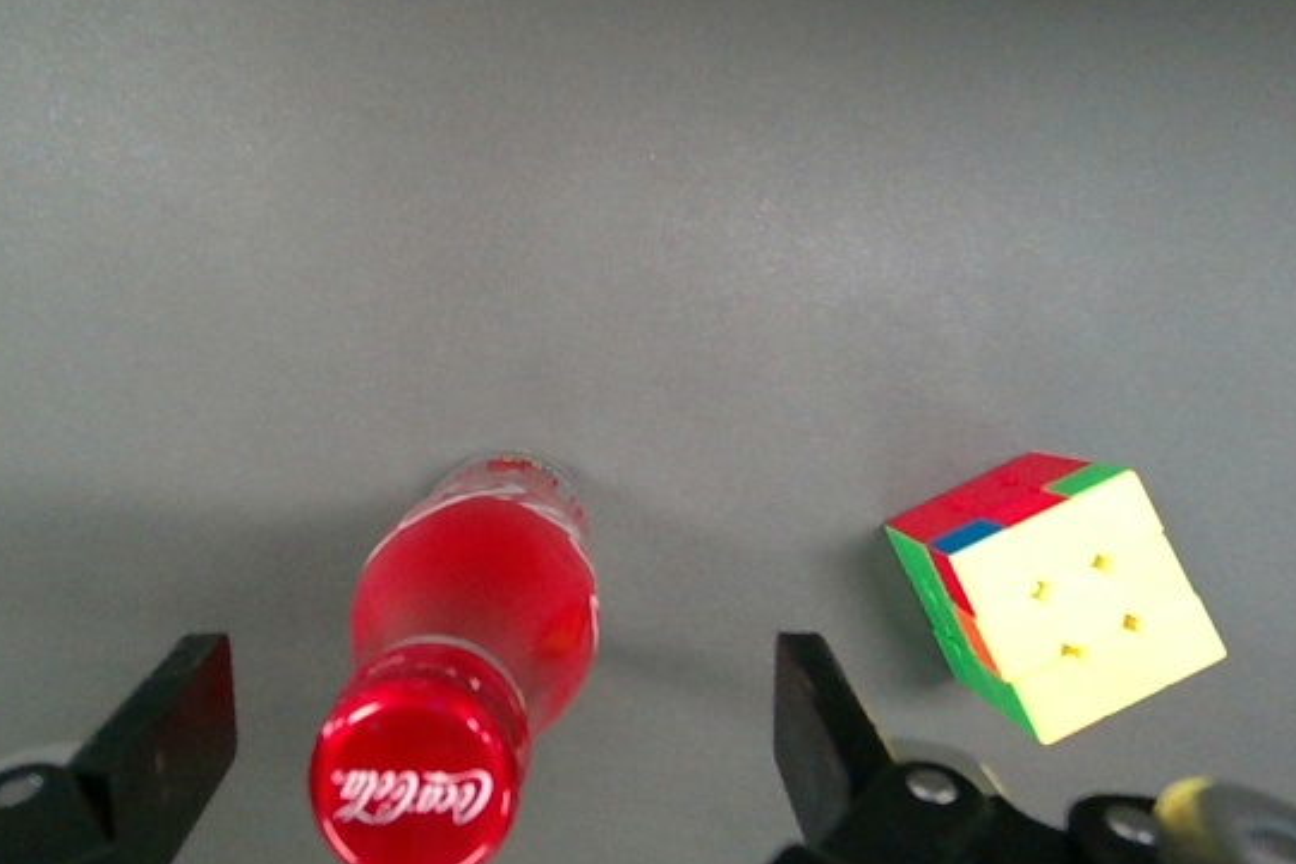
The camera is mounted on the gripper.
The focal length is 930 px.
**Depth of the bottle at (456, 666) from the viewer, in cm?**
13 centimetres

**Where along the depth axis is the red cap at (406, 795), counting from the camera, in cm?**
12 centimetres

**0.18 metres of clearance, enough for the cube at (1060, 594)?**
yes

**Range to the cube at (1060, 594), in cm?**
24 centimetres

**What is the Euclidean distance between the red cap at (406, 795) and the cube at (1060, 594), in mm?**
200 millimetres

